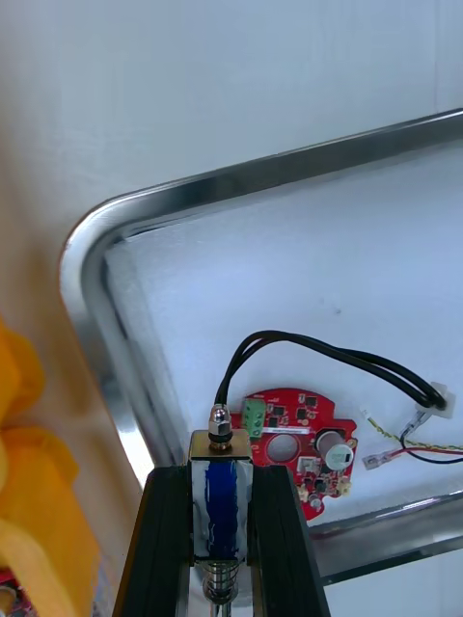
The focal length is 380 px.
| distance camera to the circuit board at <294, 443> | 22.1 centimetres |
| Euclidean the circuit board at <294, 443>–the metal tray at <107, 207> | 16.5 centimetres |
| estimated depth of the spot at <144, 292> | 18.8 centimetres |
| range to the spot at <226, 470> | 9.1 centimetres |
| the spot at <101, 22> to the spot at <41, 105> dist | 4.2 centimetres |
